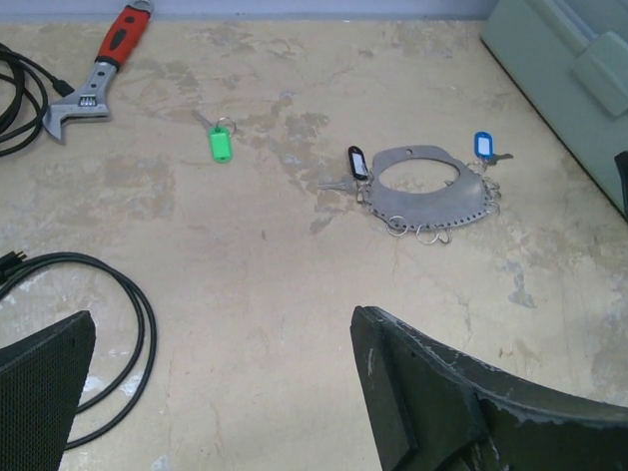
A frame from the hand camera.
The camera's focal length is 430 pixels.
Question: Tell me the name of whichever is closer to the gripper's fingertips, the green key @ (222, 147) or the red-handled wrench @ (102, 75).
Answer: the green key

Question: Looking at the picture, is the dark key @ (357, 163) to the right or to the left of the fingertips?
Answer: right

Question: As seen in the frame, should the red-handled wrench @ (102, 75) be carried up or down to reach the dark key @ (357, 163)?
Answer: down

